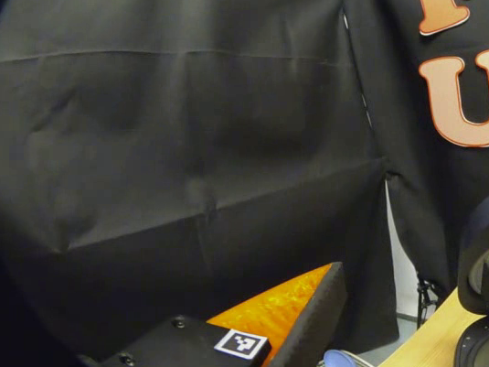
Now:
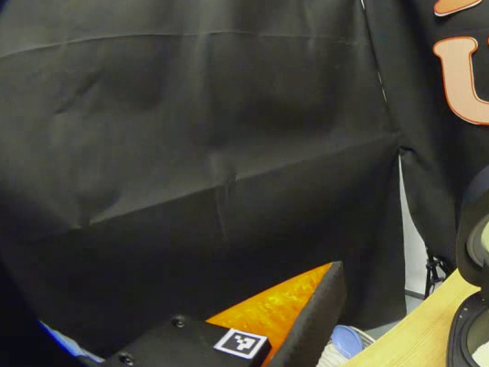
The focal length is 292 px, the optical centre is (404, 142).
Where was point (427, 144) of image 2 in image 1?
[414, 167]
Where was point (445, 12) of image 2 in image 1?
[431, 31]
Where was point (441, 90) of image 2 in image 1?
[427, 112]
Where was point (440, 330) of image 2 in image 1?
[441, 356]
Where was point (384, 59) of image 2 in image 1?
[368, 80]
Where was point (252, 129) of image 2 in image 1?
[233, 154]
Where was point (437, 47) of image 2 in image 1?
[423, 68]
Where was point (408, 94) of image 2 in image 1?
[393, 116]
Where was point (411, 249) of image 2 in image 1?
[401, 273]
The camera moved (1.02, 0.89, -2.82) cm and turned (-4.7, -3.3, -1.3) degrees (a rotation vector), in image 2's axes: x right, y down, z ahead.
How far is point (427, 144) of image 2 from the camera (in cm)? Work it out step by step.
Match in image 1: (414, 167)
Lens distortion: small
Corrected for the turn = (414, 167) rotated by (4.7, 3.3, 1.3) degrees = (431, 143)
Disparity in x = 431 - 427 = 4 px, too small to triangulate
Depth by eye ≈ 110.3 cm
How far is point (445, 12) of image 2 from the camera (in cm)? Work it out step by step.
Match in image 1: (431, 31)
Lens distortion: too large to triangulate
Depth by eye ≈ 89.3 cm
